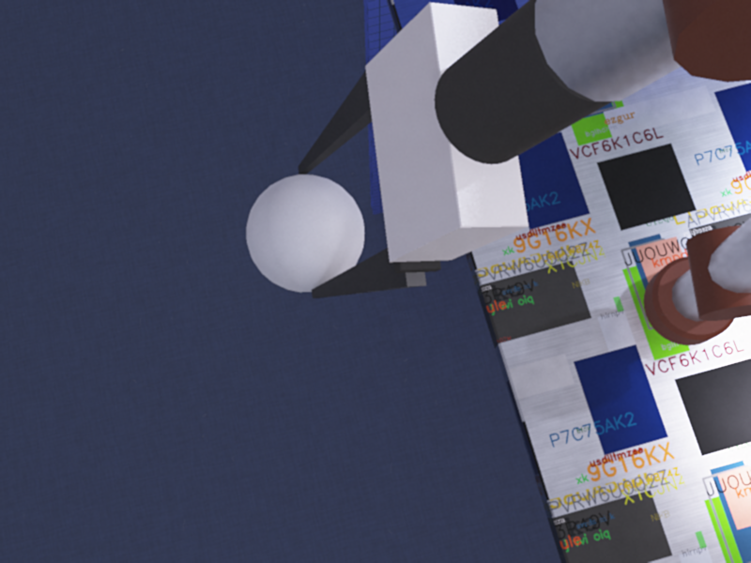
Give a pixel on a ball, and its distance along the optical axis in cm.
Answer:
(304, 232), 48.0 cm

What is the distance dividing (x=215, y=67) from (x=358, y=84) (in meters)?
1.44

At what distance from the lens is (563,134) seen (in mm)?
865

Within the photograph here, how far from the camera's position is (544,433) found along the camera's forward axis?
0.80m

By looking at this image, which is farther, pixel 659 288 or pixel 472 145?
pixel 659 288

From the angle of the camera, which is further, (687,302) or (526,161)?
(526,161)

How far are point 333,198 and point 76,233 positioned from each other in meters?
1.34

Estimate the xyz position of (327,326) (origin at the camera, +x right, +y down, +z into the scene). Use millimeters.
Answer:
(-89, 82, 1666)

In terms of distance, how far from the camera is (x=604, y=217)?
2.770 ft

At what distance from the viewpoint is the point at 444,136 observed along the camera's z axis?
1.112 feet

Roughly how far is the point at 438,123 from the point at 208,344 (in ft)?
4.49

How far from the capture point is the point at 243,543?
1.57 m

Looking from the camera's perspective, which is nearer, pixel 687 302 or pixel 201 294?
pixel 687 302

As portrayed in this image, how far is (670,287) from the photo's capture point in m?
0.79

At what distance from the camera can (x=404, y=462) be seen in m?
1.60

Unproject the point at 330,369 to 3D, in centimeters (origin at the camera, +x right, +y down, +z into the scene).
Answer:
(-8.1, 16.0, 164.6)

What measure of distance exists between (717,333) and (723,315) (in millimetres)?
75

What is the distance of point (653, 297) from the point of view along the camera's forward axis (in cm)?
79.2
